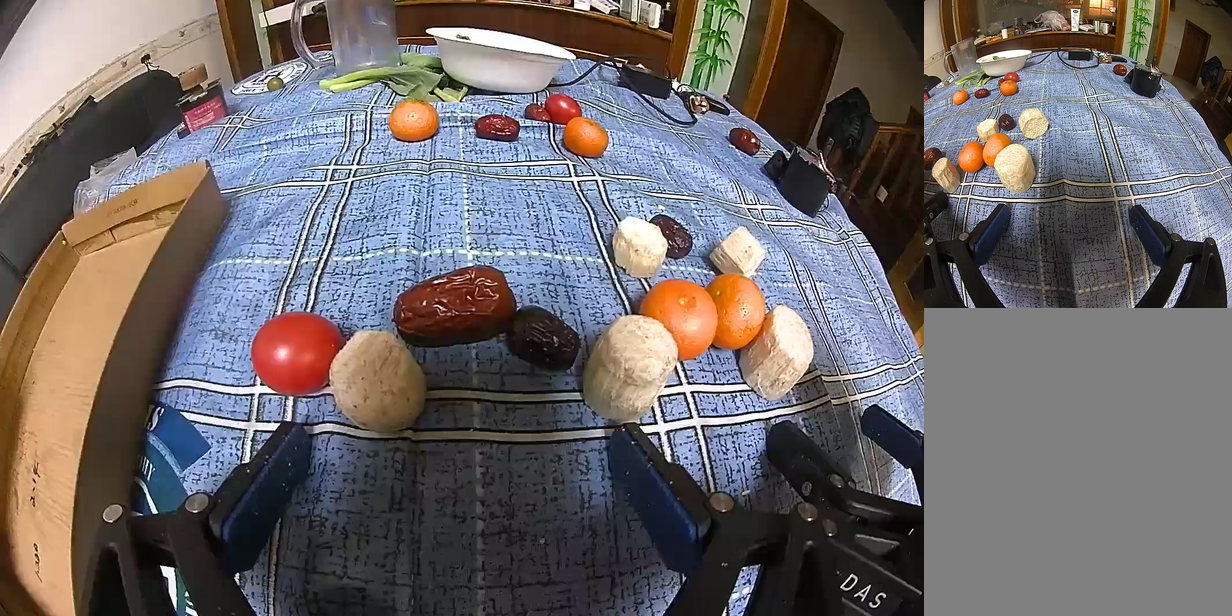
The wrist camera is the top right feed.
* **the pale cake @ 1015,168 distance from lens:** 4.0 in
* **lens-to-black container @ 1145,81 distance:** 8.8 in
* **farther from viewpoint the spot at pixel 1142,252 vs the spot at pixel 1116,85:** The spot at pixel 1116,85
